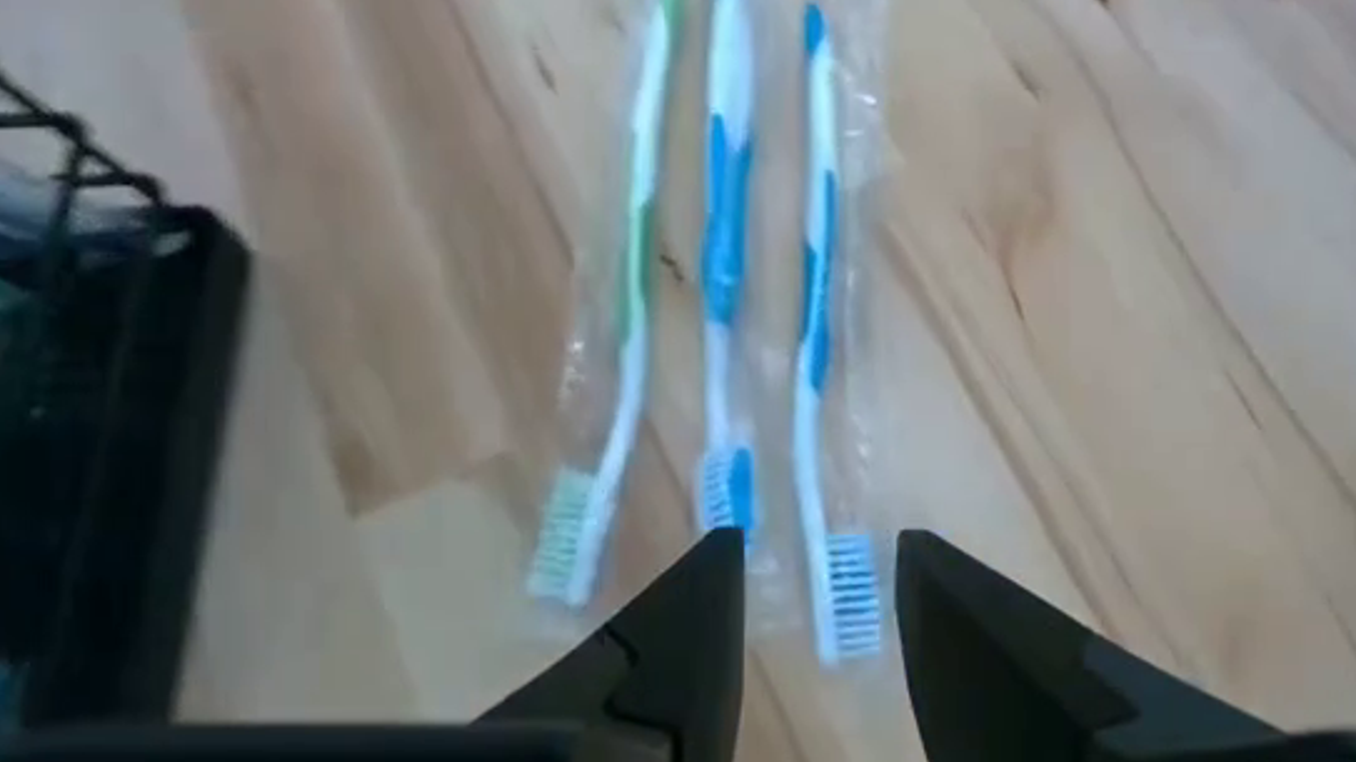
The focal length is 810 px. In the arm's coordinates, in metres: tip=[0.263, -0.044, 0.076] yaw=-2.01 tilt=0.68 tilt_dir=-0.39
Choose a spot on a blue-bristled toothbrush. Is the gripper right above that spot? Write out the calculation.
Blue-bristled toothbrush: pixel (840, 565)
Where the gripper would land: (801, 616)
Error right in the image ≈ 0.009 m
Error up in the image ≈ 0.011 m
Image right, in the arm's axes = (cos(yaw), sin(yaw)) = (cos(-2.01), sin(-2.01)) = (-0.425, -0.905)
Image up, in the arm's axes = (-sin(yaw), cos(yaw)) = (0.905, -0.425)
Move = error right × image right + error up × image up = 0.009 × (-0.425, -0.905) + 0.011 × (0.905, -0.425) = (0.006, -0.013) m
New position = tip + move = (0.263, -0.044) + (0.006, -0.013) = (0.269, -0.057) m
Length of the move = √(0.006² + (-0.013)²) = 0.014 m
Lined up (within 0.02 m)? 0.014 < 0.02, so yes
